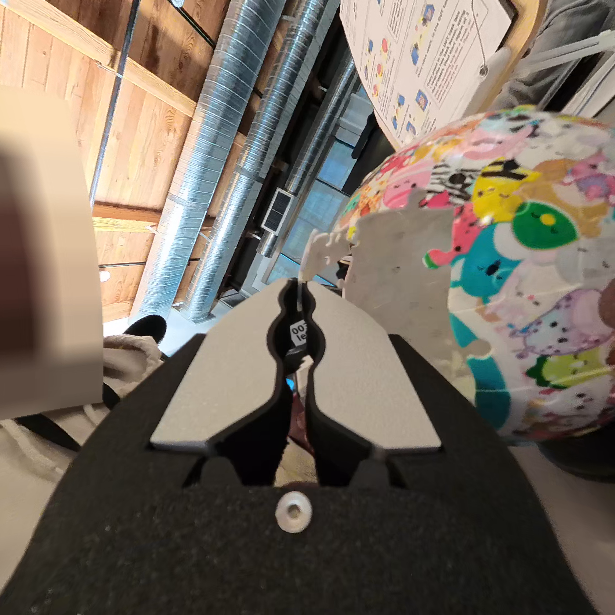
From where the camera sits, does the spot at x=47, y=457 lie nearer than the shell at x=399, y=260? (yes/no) No.
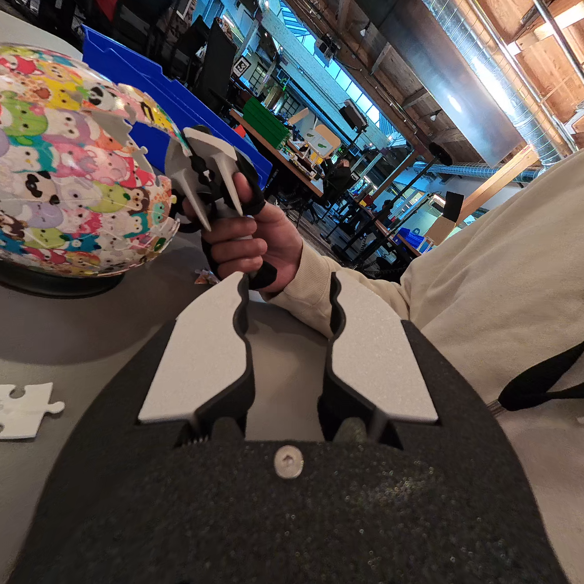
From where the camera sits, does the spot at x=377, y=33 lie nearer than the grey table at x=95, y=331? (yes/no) No.
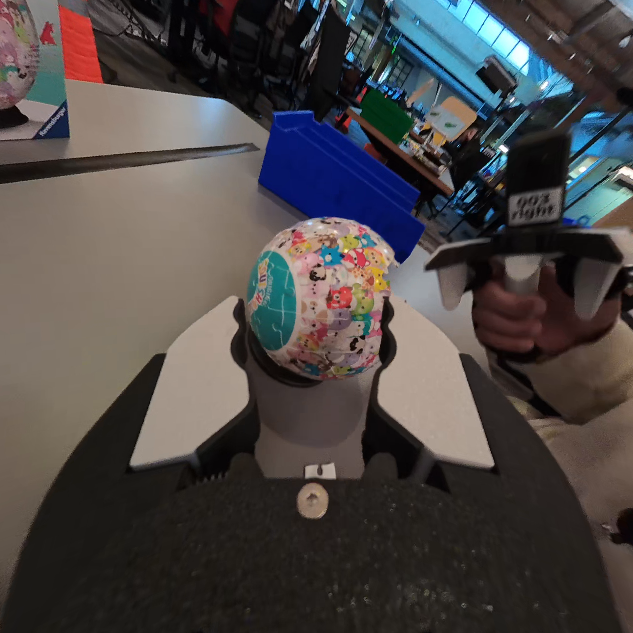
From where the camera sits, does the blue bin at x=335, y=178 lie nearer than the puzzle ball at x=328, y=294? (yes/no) No.
